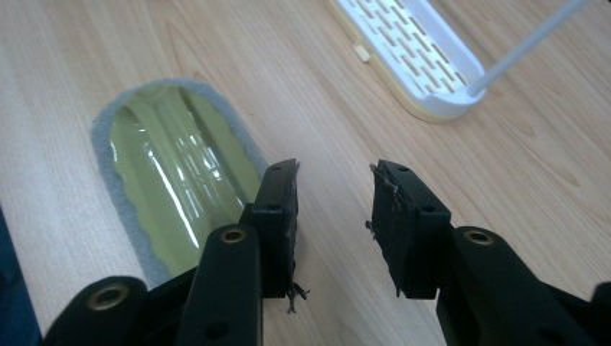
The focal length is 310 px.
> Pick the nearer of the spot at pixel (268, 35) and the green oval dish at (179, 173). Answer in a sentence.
Comparing the spot at pixel (268, 35) and the green oval dish at (179, 173), the smaller distance from the camera belongs to the green oval dish at (179, 173).
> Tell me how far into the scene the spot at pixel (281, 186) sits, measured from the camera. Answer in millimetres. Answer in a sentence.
In this image, the depth of the spot at pixel (281, 186) is roughly 90 millimetres.
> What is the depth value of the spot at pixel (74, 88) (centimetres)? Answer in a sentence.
The spot at pixel (74, 88) is at a depth of 20 centimetres.
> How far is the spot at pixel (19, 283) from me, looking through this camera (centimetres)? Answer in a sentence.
The spot at pixel (19, 283) has a depth from the camera of 16 centimetres.
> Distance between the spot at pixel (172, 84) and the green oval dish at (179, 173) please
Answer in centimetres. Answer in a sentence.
The direct distance between the spot at pixel (172, 84) and the green oval dish at (179, 173) works out to 6 centimetres.
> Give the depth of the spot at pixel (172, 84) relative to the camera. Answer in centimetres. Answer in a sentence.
The spot at pixel (172, 84) appears at a camera distance of 18 centimetres.
